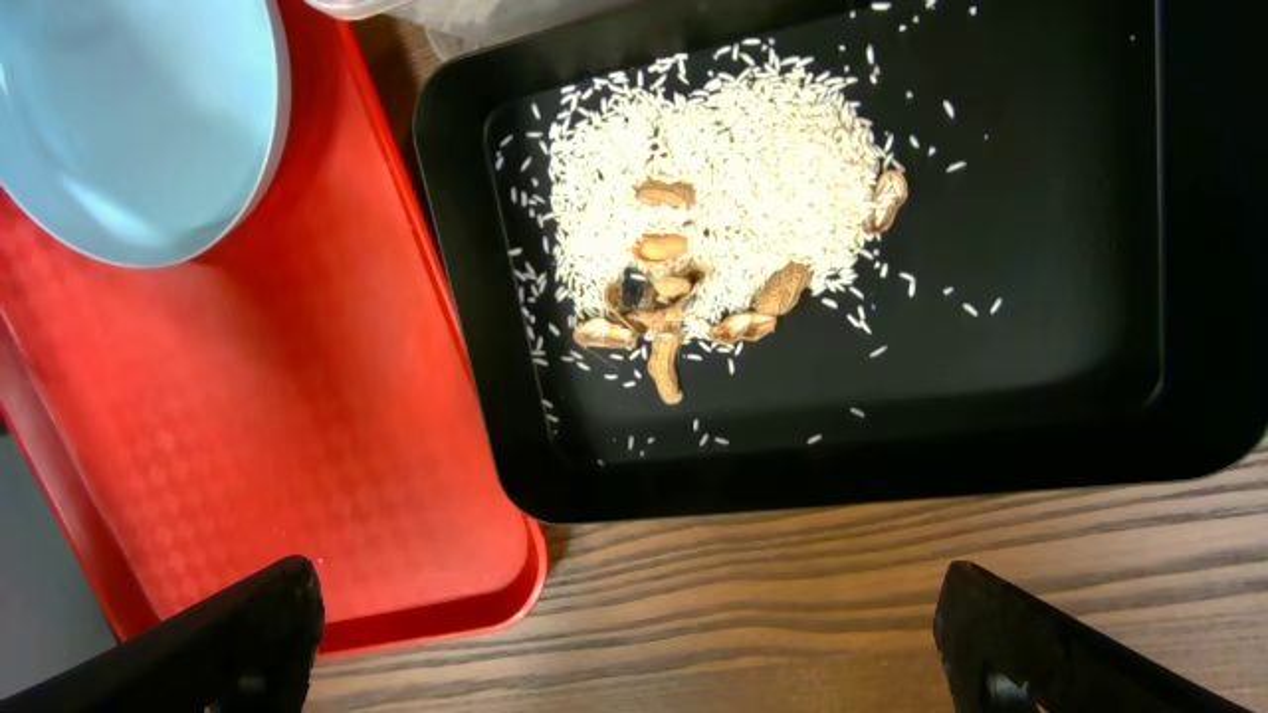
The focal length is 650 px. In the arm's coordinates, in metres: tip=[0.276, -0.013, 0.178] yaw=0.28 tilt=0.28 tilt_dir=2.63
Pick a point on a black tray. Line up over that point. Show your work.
Black tray: pixel (1084, 389)
Where the gripper would land: (717, 340)
Gap right in the picture: about 0.140 m
Gap up in the picture: about -0.012 m
Picture right, in the arm's axes = (cos(yaw), sin(yaw)) = (cos(0.28), sin(0.28)) = (0.961, 0.276)
Picture up, in the arm's axes = (-sin(yaw), cos(yaw)) = (-0.276, 0.961)
Move = gap right * picture right + gap up * picture up = 0.140 * (0.961, 0.276) + (-0.012) * (-0.276, 0.961) = (0.138, 0.027) m
New position = tip + move = (0.276, -0.013) + (0.138, 0.027) = (0.414, 0.014) m
Length of the move = sqrt(0.138^2 + 0.027^2) = 0.141 m
Already lined up (within 0.02 m)? 0.141 >= 0.02, so no
